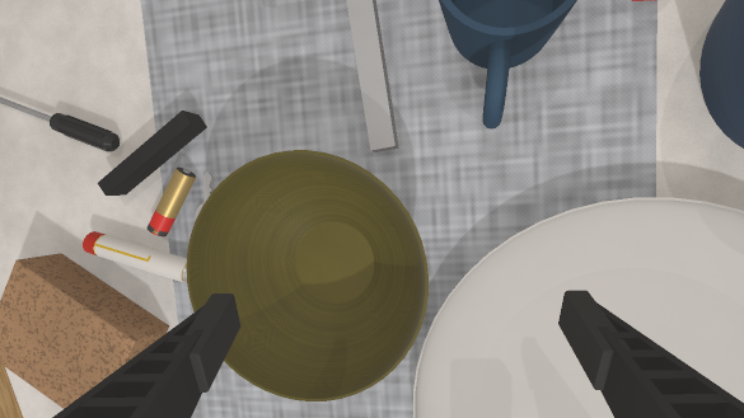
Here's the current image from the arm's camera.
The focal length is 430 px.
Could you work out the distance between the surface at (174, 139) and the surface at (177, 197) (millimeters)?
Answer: 40 mm
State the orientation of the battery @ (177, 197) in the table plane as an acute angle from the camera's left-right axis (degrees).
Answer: 58 degrees
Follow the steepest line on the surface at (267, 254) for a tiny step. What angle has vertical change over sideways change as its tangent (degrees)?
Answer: 44 degrees
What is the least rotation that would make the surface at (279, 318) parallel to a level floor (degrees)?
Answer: 48 degrees
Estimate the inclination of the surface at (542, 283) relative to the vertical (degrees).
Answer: 80 degrees
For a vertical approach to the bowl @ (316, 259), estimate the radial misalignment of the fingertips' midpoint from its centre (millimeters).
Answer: 69 mm
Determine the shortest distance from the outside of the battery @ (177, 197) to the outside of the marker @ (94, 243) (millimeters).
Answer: 11 mm
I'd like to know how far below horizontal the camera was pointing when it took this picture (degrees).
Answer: 77 degrees
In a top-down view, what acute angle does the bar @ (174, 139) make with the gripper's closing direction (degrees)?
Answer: 33 degrees
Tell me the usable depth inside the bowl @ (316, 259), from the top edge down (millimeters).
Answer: 60 mm
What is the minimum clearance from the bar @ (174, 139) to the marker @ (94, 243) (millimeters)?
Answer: 31 mm
